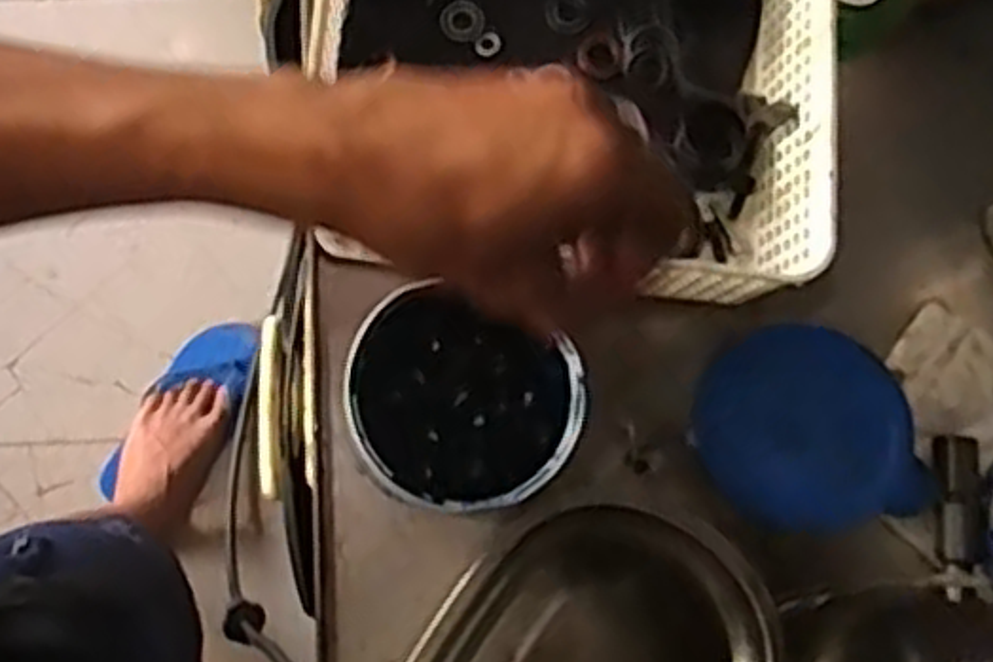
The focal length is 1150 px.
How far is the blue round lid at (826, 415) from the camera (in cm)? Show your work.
Edges: (690, 427), (914, 429)
True size ≈ 11.4 cm
Apparent size = sqrt((914 - 690)^2 + (429 - 427)^2) = 224 px
Distance from the camera = focal length * true size / apparent size = 1150 * 11.4 / 224 = 58.5 cm
